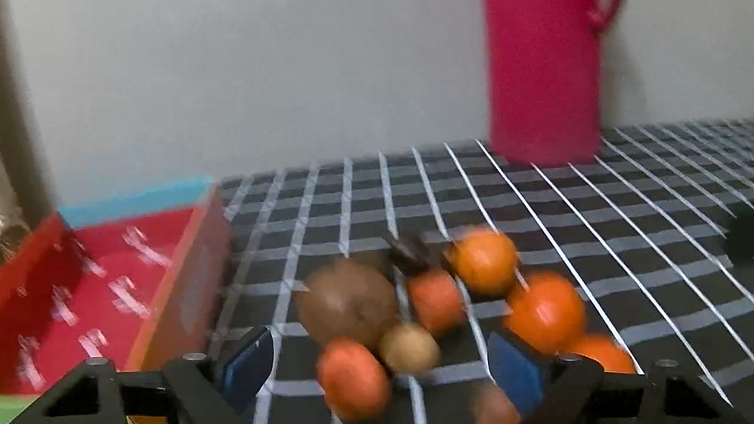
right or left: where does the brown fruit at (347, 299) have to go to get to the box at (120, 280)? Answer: Left
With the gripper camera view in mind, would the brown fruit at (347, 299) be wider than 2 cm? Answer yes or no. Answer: Yes
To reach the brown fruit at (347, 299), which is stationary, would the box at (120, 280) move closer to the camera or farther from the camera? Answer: Closer
